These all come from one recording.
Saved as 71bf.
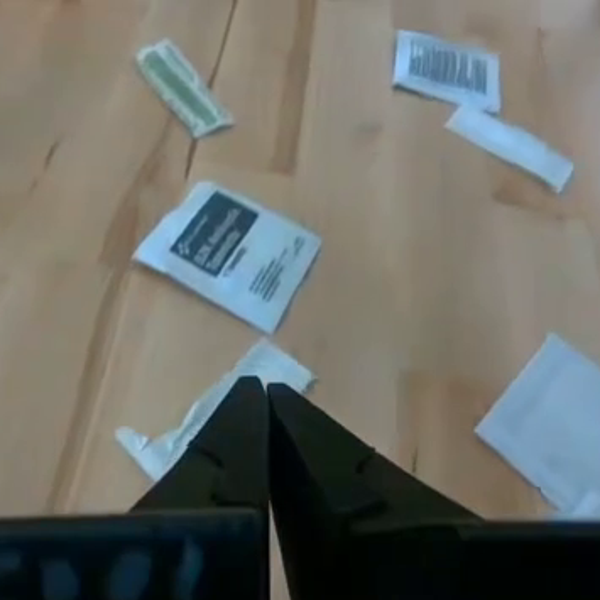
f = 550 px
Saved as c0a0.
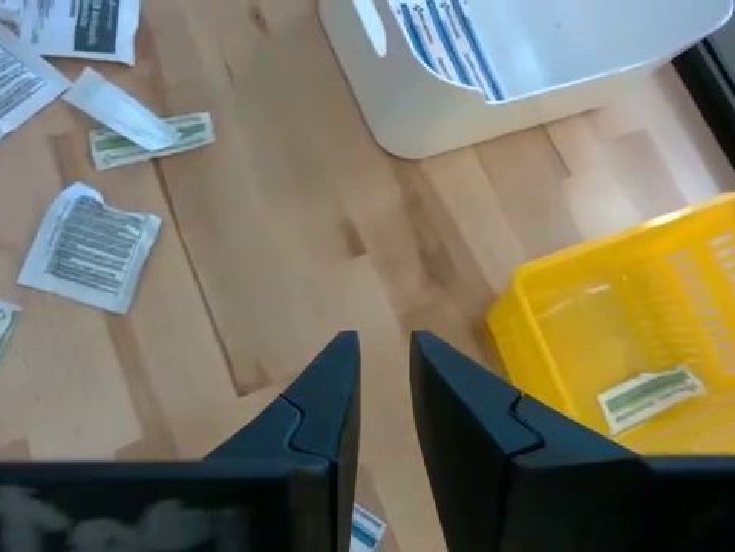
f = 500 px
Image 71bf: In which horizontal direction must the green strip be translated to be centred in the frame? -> right
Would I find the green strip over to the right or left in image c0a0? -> right
